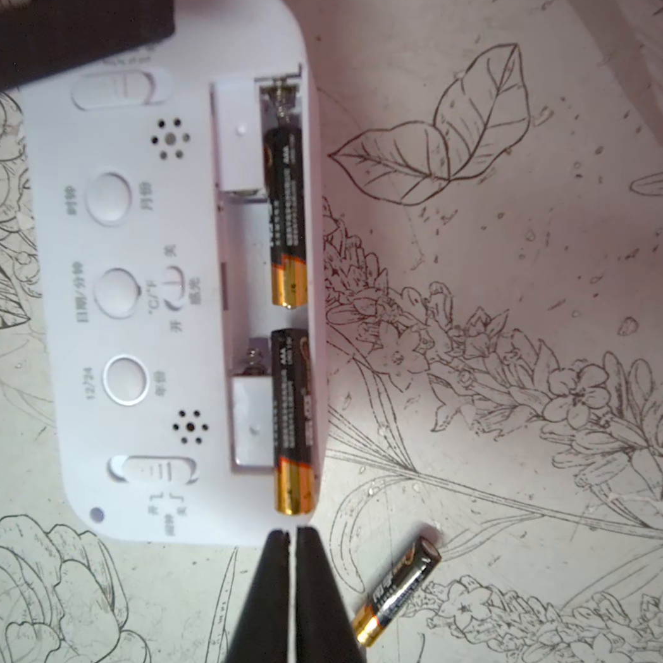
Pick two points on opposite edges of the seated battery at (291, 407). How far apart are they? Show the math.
Real span ≈ 4.7 cm
Endpoints: (288, 328), (296, 515)
Span in pixels = √((296 − 288)² + (515 − 328)²) = 187 px
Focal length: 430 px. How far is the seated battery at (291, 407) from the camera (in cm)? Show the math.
Distance = focal length × real span ÷ span in pixels = 430 × 4.7 ÷ 187 = 10.8 cm
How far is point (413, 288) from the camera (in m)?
0.150
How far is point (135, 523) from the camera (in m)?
0.122
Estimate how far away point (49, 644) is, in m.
0.189
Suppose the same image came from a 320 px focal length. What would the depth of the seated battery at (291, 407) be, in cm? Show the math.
Distance = focal length × real span ÷ span in pixels = 320 × 4.7 ÷ 187 = 8.0 cm
